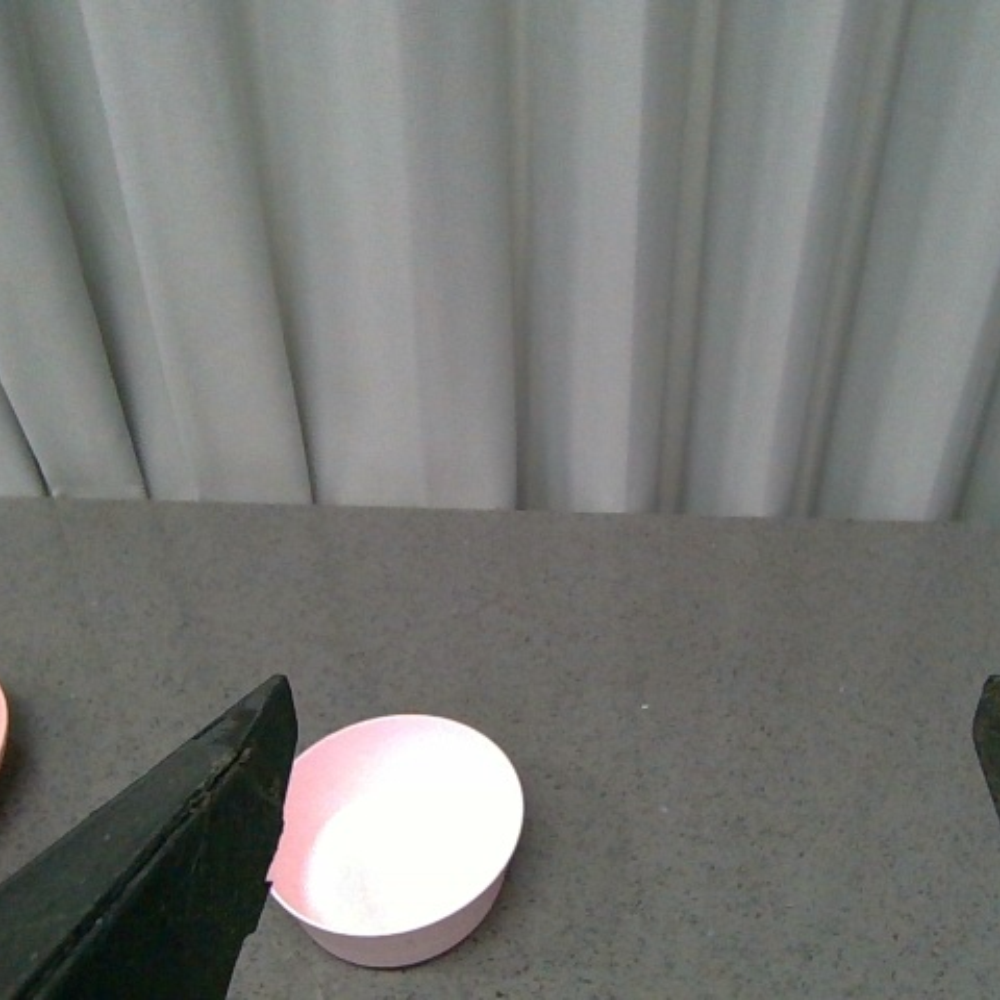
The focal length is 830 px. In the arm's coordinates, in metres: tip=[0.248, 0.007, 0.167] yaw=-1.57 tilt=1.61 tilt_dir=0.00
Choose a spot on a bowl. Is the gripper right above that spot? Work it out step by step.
Bowl: pixel (396, 836)
Spot straight below the gripper: below the image
Gap right in the image ~ -0.092 m
Gap up in the image ~ 0.219 m
Image right, in the arm's axes = (cos(yaw), sin(yaw)) = (cos(-1.57), sin(-1.57)) = (0.001, -1.000)
Image up, in the arm's axes = (-sin(yaw), cos(yaw)) = (1.000, 0.001)
Move = gap right * image right + gap up * image up = -0.092 * (0.001, -1.000) + 0.219 * (1.000, 0.001) = (0.219, 0.092) m
Target = tip + move = (0.248, 0.007) + (0.219, 0.092) = (0.467, 0.099) m
Distance to move = sqrt(0.219**2 + 0.092**2) = 0.238 m
Lined up (within 0.02 m)? 0.238 >= 0.02, so no
